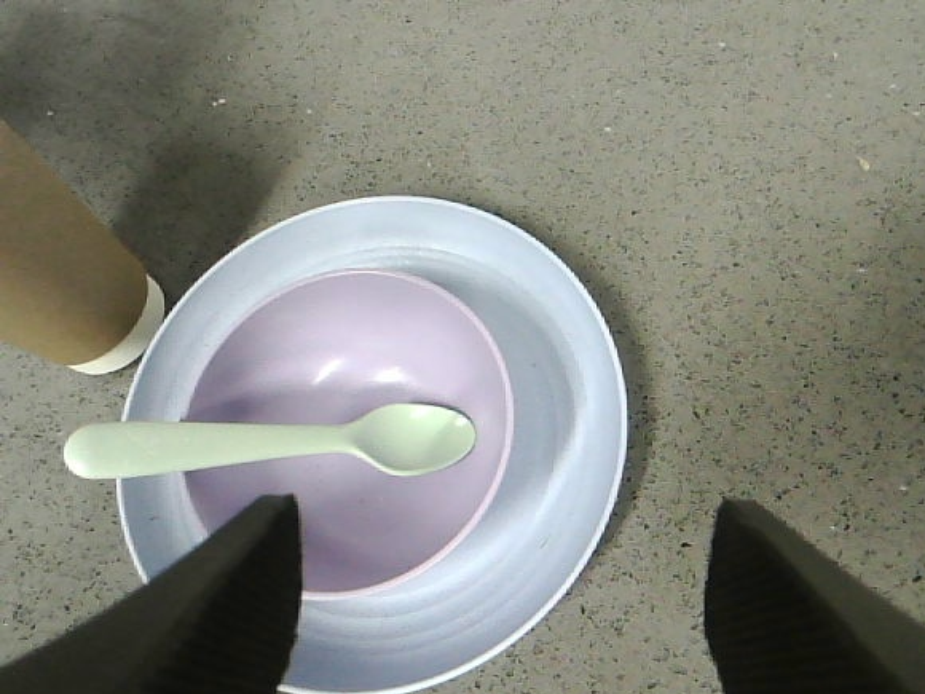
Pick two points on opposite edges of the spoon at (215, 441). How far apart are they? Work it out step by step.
True size ~ 15.1 cm
Opposite edges: (66, 443), (474, 438)
Size in pixels = sqrt((474 - 66)**2 + (443 - 438)**2) = 408 px
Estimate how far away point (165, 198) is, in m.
0.431
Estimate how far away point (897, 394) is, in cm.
34.1
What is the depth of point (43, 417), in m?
0.382
